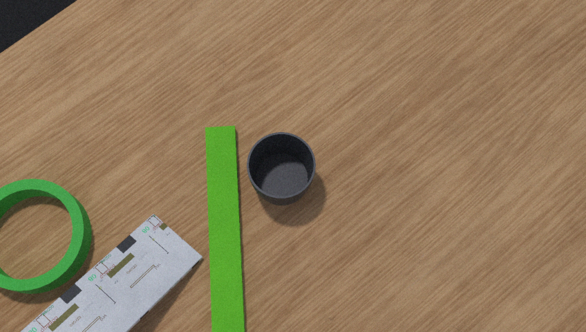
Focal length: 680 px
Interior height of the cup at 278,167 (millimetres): 42 mm
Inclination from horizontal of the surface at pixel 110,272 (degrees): 19 degrees
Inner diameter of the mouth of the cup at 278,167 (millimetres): 54 mm
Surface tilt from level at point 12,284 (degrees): 0 degrees
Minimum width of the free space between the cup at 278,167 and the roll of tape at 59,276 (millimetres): 144 mm
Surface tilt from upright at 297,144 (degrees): 3 degrees
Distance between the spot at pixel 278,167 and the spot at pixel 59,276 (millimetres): 205 mm
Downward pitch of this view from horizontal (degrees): 74 degrees
